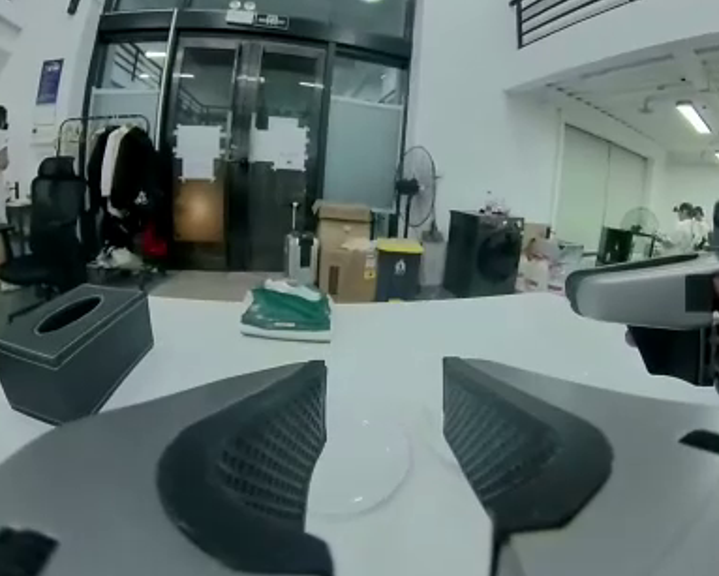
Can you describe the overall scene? A gripper with dark ridged fingers reaches over a white table in a bright, high-ceilinged indoor space. A dark tissue box and a green-and-white item sit on the table. Behind it are glass double doors, a clothes rack, cardboard boxes, a standing fan and a black front-loading machine.
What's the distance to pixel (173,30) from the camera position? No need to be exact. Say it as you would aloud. One hundred eighty-three centimetres
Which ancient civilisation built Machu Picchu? The Inca
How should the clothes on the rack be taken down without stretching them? Lift each garment off by its hanger rather than pulling on the fabric.
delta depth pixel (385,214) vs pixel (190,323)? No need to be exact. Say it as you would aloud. Two hundred seventy-one centimetres
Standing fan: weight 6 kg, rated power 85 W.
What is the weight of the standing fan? The standing fan weighs 6 kg.
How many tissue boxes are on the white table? One
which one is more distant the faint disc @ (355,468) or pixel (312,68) Pixel (312,68)
